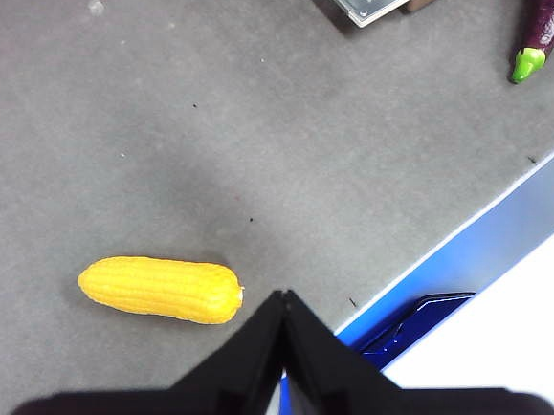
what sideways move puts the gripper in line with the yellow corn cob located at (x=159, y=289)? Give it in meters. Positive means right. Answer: -0.096
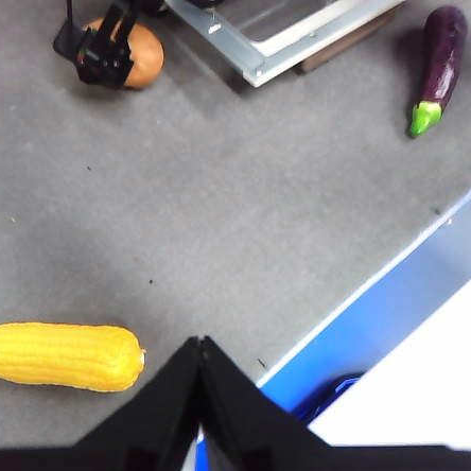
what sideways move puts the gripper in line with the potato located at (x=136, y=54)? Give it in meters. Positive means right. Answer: -0.062
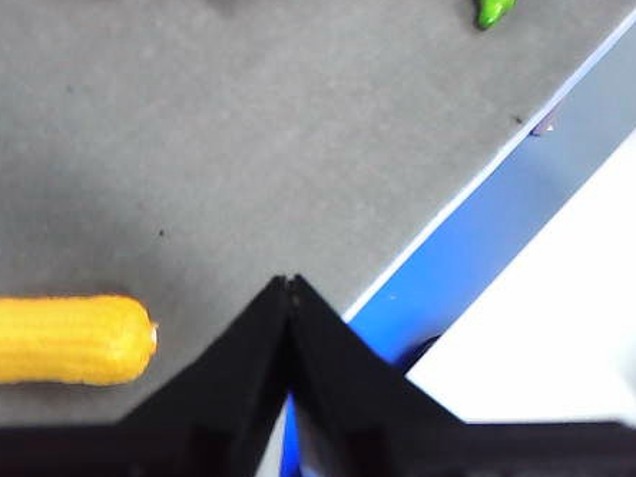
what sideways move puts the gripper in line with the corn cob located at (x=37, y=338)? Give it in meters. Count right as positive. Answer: -0.135
